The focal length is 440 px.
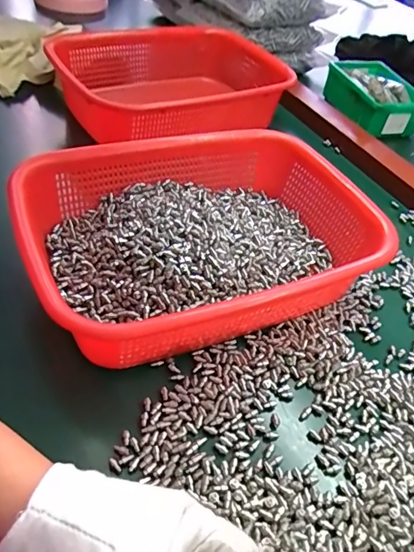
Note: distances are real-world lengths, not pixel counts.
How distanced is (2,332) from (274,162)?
1.020ft

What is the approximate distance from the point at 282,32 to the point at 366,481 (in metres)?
0.67

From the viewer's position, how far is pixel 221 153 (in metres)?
0.45

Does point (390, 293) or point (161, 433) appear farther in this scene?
point (390, 293)

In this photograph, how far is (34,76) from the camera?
0.60 meters

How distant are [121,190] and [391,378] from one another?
291 mm

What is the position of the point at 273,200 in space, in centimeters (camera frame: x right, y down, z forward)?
(7.3, -8.2, 47.9)

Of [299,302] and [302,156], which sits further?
[302,156]

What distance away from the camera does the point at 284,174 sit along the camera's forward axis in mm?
474

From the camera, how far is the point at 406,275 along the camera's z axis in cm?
43.4

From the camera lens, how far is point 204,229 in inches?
14.63

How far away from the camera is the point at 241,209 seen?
0.45m

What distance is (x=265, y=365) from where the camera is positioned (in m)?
0.34

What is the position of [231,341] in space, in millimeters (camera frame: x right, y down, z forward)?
(20, 52, 348)

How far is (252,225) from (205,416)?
193 mm

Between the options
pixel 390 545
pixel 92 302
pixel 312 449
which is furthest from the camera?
pixel 92 302

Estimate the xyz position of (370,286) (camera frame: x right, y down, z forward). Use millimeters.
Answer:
(156, 10, 418)

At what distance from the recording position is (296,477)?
280 mm

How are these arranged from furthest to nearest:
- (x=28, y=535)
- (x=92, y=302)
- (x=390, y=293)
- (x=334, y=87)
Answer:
1. (x=334, y=87)
2. (x=390, y=293)
3. (x=92, y=302)
4. (x=28, y=535)

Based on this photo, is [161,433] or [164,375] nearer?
[161,433]

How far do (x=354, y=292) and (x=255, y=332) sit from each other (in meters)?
0.12

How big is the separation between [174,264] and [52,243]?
121 millimetres

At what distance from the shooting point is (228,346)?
0.34 meters
